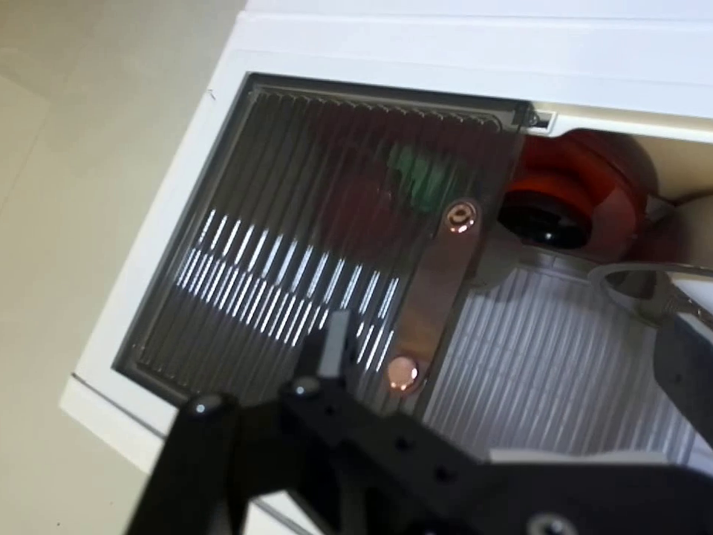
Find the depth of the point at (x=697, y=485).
8.6 centimetres

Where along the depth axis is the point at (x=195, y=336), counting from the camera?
32.6 centimetres

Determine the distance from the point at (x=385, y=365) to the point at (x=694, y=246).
17.3 centimetres

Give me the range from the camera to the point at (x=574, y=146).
31.1 centimetres

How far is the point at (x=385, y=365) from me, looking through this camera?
25.6 centimetres

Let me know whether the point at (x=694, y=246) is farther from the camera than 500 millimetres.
no

